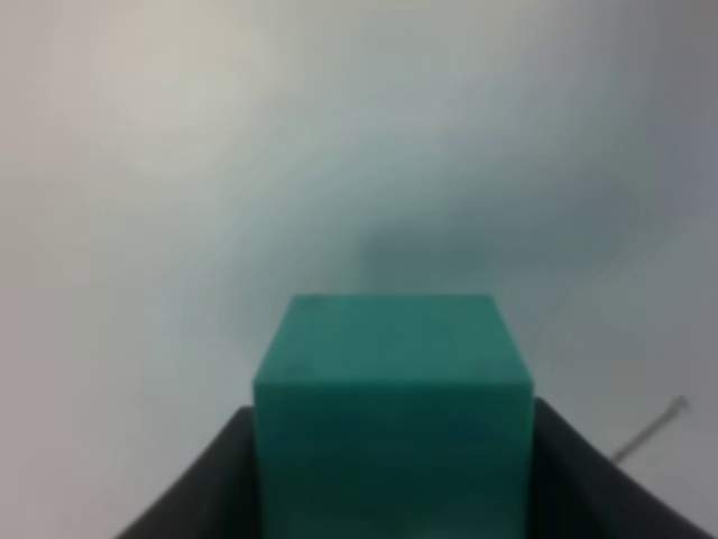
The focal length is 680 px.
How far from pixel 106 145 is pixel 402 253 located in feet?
0.236

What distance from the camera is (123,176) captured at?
6.21 inches

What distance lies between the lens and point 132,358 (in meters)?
0.173

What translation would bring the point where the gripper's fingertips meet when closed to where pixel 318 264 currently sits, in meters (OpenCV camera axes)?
(-0.013, -0.031, 0.045)

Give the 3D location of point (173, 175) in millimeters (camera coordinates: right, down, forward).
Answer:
(-43, -22, 158)

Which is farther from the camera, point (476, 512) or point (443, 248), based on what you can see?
point (443, 248)

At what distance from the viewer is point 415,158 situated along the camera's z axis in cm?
15.6

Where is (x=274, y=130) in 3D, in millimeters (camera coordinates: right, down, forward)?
(-20, -32, 155)

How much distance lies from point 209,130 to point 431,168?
0.167 ft

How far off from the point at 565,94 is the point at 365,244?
5.6cm

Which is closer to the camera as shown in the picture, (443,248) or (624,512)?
(624,512)

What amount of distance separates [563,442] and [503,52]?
3.30 inches

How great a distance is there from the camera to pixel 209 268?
166 mm

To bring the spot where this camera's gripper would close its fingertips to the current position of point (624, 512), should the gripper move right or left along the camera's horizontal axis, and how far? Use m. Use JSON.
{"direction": "right", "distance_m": 0.036}

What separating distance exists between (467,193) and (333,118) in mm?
35

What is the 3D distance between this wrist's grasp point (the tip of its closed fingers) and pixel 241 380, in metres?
0.065

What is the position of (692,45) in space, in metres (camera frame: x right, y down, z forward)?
(0.073, -0.049, 0.151)

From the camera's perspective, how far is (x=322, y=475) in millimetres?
116

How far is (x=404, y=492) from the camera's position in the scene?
11.7 cm

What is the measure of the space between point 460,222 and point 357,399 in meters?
0.063

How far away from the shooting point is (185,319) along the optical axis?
0.170 metres

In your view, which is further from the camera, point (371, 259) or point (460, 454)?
point (371, 259)

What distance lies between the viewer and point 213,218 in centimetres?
16.1

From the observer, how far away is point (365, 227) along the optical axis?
6.32 inches
